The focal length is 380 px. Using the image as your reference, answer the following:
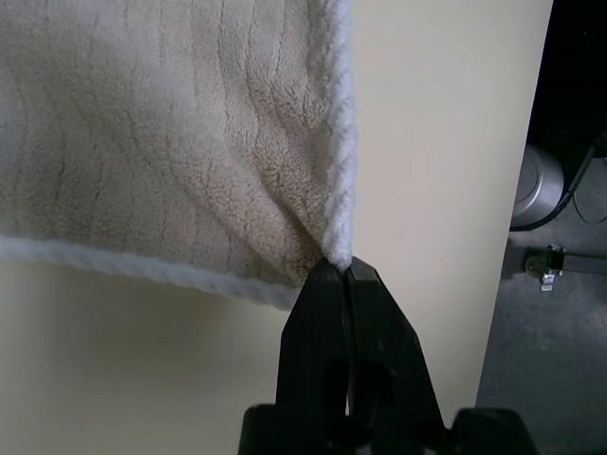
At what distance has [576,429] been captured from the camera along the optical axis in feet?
4.272

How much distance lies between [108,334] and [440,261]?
0.608 ft

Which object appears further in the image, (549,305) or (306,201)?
(549,305)

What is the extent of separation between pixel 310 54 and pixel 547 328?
4.488 ft

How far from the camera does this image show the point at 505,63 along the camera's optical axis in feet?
0.718

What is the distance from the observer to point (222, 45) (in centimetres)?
13.9

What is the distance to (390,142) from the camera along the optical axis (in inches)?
8.07

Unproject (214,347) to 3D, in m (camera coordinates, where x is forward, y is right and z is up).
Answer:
(0.193, -0.046, -0.061)

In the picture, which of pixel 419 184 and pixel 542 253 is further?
pixel 542 253

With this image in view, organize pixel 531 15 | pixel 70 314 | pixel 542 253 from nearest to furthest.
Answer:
1. pixel 70 314
2. pixel 531 15
3. pixel 542 253

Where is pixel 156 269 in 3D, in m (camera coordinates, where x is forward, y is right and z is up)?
(0.153, -0.061, -0.016)

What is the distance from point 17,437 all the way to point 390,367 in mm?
195

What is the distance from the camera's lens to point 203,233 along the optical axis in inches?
5.96

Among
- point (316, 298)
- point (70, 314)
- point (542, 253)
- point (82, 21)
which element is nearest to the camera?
point (316, 298)

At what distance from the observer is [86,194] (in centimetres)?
14.4

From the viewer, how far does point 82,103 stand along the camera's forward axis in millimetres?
136

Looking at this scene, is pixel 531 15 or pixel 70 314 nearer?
pixel 70 314

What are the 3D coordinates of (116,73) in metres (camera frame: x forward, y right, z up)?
(0.133, -0.068, 0.057)

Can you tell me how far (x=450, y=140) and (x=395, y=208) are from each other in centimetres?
5.2

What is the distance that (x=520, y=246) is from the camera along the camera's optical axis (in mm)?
1115

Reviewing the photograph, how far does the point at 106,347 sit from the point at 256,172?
0.379 ft

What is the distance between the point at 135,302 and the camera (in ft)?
0.589

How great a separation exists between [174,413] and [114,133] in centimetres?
14.3
